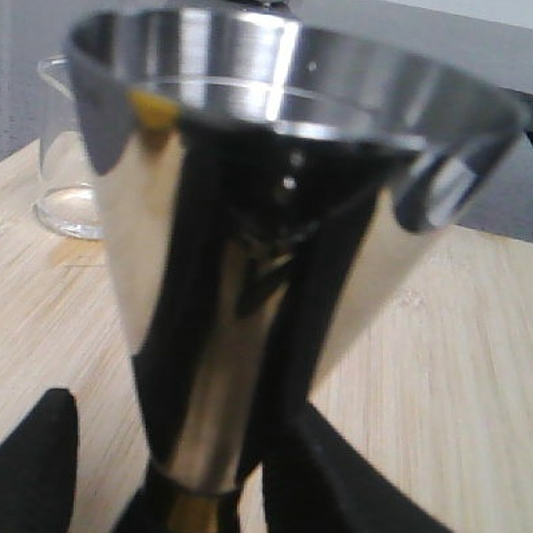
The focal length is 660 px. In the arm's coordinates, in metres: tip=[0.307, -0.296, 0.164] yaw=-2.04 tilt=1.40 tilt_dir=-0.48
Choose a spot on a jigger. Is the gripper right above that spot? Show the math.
Jigger: pixel (283, 194)
Going straight down, the gripper lands at: (174, 435)
Error right in the image ≈ 0.002 m
Error up in the image ≈ -0.034 m, after correcting for the viewing angle (in raw pixels, the point is above the landing spot)
Image right, in the arm's axes = (cos(yaw), sin(yaw)) = (cos(-2.04), sin(-2.04)) = (-0.452, -0.892)
Image up, in the arm's axes = (-sin(yaw), cos(yaw)) = (0.892, -0.452)
Move = error right × image right + error up × image up = 0.002 × (-0.452, -0.892) + (-0.034) × (0.892, -0.452) = (-0.031, 0.014) m
New position = tip + move = (0.307, -0.296) + (-0.031, 0.014) = (0.276, -0.282) m
Length of the move = √((-0.031)² + 0.014²) = 0.034 m
Lined up (within 0.02 m)? 0.034 ≥ 0.02, so no
